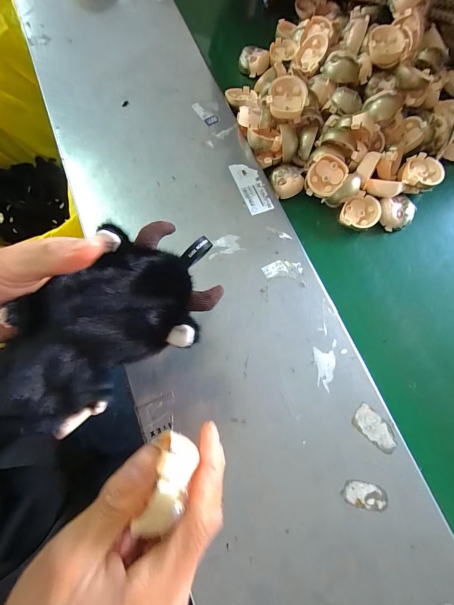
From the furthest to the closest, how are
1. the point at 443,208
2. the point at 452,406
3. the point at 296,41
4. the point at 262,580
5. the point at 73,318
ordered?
1. the point at 296,41
2. the point at 443,208
3. the point at 452,406
4. the point at 262,580
5. the point at 73,318

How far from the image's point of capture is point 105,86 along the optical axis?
1.322ft

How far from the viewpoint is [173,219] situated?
1.107ft

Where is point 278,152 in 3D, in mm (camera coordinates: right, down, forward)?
(71, -205, 379)

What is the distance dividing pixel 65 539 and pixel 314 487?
8.49 inches

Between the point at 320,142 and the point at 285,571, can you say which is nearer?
the point at 285,571

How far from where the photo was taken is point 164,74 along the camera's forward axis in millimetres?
404

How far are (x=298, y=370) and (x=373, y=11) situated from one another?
53.7cm

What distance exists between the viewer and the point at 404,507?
26.2cm

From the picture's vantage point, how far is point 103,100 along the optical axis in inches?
15.64

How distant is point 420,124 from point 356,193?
135mm

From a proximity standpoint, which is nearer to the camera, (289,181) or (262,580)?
(262,580)

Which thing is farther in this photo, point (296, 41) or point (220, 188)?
point (296, 41)

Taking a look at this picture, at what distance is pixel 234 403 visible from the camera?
28.2 cm

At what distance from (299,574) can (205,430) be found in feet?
0.659

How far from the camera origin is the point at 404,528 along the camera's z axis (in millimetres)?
257

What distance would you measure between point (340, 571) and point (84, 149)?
0.550 m

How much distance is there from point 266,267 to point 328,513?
25.4 centimetres

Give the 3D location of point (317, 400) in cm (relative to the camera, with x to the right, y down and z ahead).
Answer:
(9.4, 10.2, 28.7)

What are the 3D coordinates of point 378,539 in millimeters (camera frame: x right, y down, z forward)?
(139, 219, 254)

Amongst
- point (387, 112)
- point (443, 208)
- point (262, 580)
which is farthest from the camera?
point (443, 208)

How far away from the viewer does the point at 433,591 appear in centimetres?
24.6

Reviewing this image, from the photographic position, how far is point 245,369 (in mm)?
293
